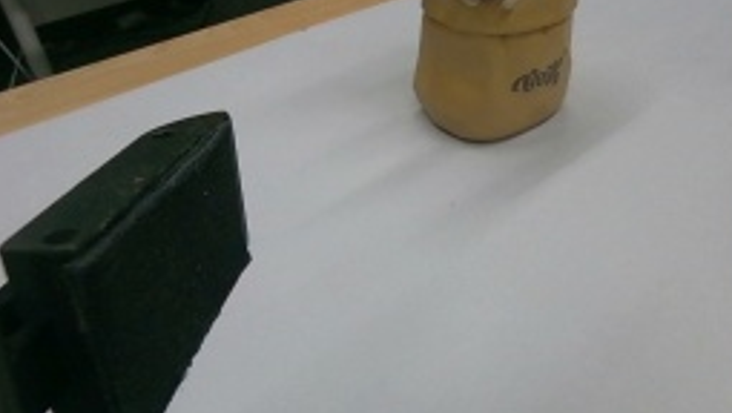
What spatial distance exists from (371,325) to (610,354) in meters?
0.09

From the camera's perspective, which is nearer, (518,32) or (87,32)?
(518,32)

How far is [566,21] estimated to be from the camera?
29.7cm

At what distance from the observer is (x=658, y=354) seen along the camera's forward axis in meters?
0.21

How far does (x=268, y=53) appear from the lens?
1.389ft

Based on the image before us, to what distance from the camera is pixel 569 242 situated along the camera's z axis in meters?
0.26

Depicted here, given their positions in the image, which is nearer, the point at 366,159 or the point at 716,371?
the point at 716,371

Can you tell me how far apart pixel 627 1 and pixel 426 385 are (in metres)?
0.37

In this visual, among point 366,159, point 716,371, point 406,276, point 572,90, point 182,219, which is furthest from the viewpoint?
point 572,90

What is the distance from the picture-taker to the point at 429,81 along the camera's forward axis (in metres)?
0.32

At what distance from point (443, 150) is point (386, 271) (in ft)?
0.29

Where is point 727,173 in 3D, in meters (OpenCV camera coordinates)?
(0.175, -0.016, 0.280)

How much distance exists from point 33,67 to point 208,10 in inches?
26.56

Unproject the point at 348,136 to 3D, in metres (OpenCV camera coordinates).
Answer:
(-0.008, -0.038, 0.337)

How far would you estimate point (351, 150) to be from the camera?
0.33 meters

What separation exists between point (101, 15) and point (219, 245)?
2.19 m

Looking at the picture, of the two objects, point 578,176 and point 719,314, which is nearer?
point 719,314

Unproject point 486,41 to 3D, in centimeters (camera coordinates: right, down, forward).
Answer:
(5.7, -7.7, 28.4)

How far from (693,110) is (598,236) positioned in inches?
4.98

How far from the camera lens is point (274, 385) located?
0.22 metres

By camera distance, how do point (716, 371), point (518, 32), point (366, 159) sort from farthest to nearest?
point (366, 159)
point (518, 32)
point (716, 371)

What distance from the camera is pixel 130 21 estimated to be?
2.09 m

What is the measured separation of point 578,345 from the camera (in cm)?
21.7
